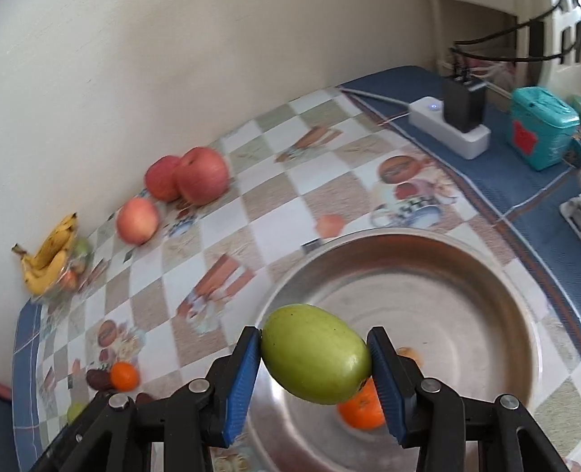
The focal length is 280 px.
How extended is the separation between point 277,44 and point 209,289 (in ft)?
1.285

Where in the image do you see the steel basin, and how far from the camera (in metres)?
(470, 296), 0.182 metres

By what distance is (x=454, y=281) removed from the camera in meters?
0.193

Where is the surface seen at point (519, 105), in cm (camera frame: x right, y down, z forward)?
(25.2, -15.9, 20.6)

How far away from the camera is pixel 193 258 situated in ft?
1.021

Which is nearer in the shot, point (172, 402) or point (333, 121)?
point (172, 402)

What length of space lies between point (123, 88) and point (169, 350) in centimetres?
40.1

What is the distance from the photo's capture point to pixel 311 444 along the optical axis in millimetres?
166

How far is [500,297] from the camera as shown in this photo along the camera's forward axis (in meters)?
0.159

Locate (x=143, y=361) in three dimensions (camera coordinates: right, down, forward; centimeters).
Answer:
(-17.4, 13.9, 26.3)

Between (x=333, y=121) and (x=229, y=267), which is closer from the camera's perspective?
(x=229, y=267)

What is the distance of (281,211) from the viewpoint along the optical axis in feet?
0.982

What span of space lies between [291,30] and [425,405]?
0.497 metres

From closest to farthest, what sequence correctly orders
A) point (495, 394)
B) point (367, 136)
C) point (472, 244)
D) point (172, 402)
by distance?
point (172, 402) < point (495, 394) < point (472, 244) < point (367, 136)

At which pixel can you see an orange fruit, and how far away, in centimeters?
(360, 408), 14.8 centimeters

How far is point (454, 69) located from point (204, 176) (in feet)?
1.047

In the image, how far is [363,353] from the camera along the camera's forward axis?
3.60 inches

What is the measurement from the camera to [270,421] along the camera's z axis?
17.4 cm

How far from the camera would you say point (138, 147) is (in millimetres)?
424
